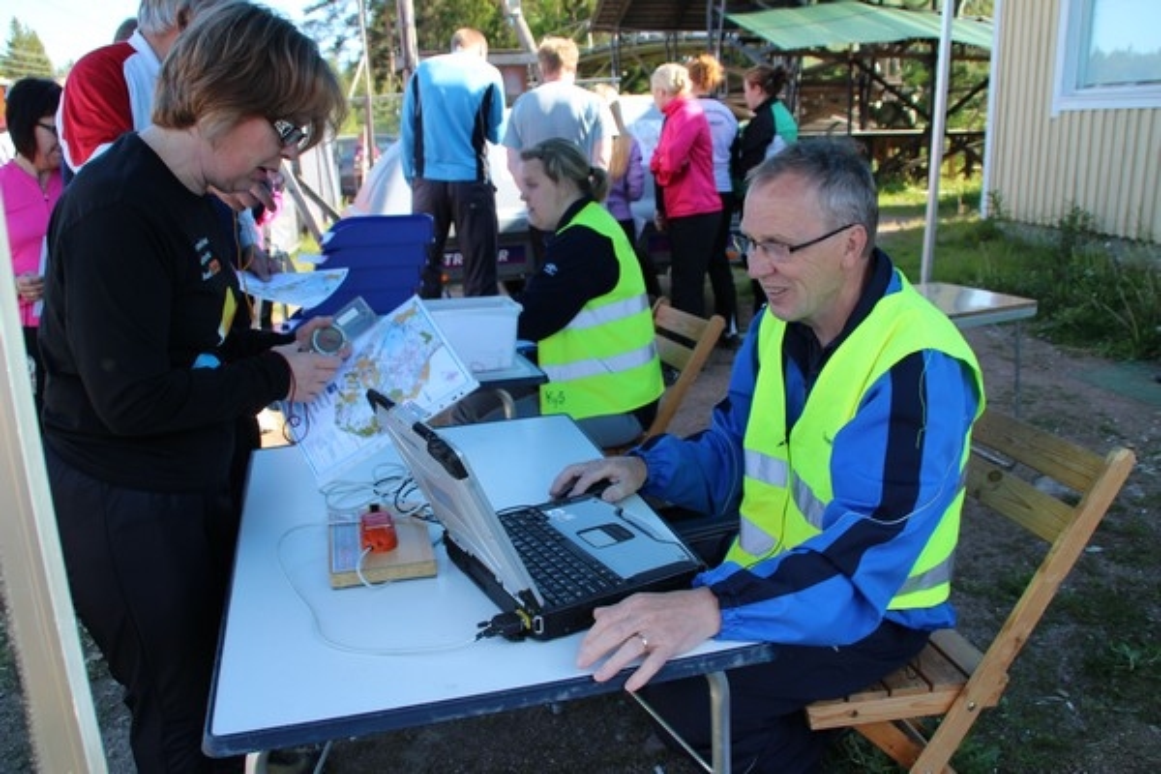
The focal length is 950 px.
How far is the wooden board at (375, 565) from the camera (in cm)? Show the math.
Endpoints: (328, 559), (433, 545)
Real size ~ 18.9 cm
Size in pixels = sqrt((433 - 328)**2 + (559 - 545)**2) = 106 px
Distance = focal length * real size / size in pixels = 950 * 18.9 / 106 = 169.4 cm
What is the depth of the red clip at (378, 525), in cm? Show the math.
Endpoints: (378, 504), (378, 553)
Real size ~ 9.2 cm
Size in pixels = 553 - 504 = 49 px
Distance = focal length * real size / size in pixels = 950 * 9.2 / 49 = 178.4 cm
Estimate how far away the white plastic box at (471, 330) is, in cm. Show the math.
Endpoints: (424, 306), (520, 306)
Real size ~ 31.2 cm
Size in pixels = 520 - 424 = 96 px
Distance = focal length * real size / size in pixels = 950 * 31.2 / 96 = 308.8 cm
